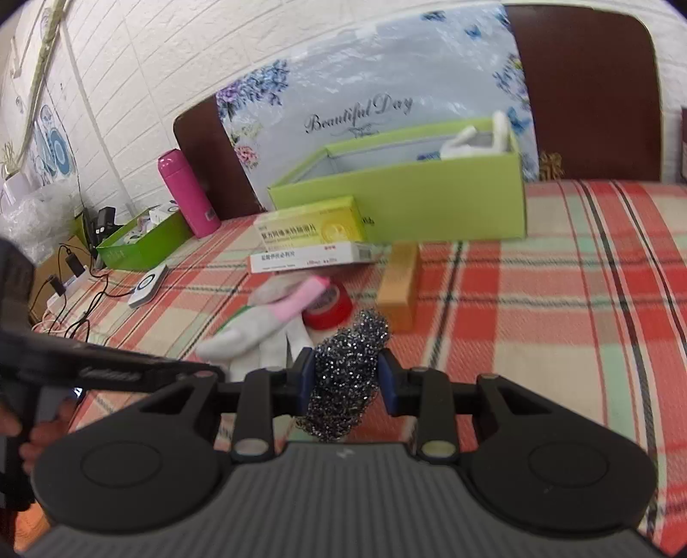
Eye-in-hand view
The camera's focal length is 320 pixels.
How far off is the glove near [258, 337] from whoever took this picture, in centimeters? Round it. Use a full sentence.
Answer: Relative to the camera, the glove near [258, 337] sits at a depth of 24 cm.
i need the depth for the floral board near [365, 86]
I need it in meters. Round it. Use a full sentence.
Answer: The z-distance from the camera to the floral board near [365, 86] is 0.39 m.
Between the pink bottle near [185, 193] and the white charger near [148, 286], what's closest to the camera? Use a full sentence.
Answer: Weighing the pink bottle near [185, 193] against the white charger near [148, 286] for camera distance, the nearer is the white charger.
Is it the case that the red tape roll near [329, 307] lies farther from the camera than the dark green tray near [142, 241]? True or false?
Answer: false
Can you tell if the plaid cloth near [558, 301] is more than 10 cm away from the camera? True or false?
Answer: true
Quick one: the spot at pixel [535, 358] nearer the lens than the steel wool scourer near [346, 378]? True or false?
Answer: false
